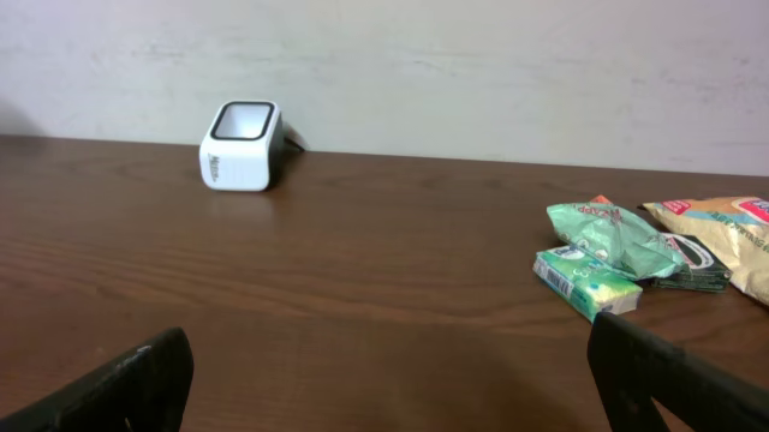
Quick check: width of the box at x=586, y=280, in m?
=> Probably around 0.045 m.
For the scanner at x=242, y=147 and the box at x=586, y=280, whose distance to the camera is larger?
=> The scanner, I'd say.
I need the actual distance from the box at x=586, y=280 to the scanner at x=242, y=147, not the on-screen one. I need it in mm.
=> My estimate is 404 mm.
